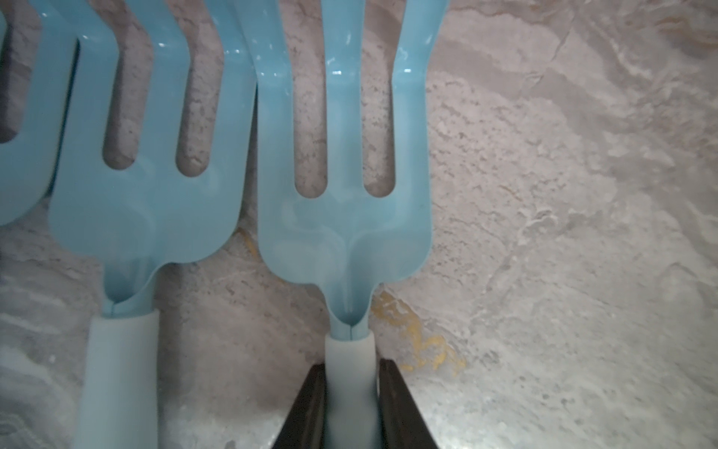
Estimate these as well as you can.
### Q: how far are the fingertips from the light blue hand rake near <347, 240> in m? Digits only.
0.046

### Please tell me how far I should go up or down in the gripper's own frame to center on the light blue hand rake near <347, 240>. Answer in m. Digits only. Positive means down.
-0.042

